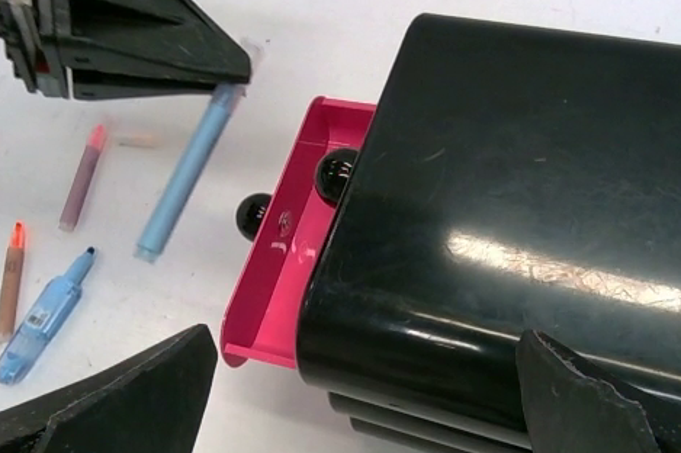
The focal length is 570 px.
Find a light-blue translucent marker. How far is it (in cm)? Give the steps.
Pixel: (60, 296)
Edge pixels: (0, 381), (94, 250)
Size in pixels = sqrt((94 - 0)**2 + (381 - 250)**2) = 161 px
True size ~ 11.7 cm
Depth = focal length * true size / size in pixels = 570 * 11.7 / 161 = 41.4 cm
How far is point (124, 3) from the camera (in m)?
0.24
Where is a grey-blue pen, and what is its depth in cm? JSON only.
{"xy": [195, 156], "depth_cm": 26.1}
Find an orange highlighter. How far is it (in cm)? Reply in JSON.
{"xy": [5, 323], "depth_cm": 43.7}
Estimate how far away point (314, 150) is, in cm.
35.9
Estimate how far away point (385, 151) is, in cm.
23.9
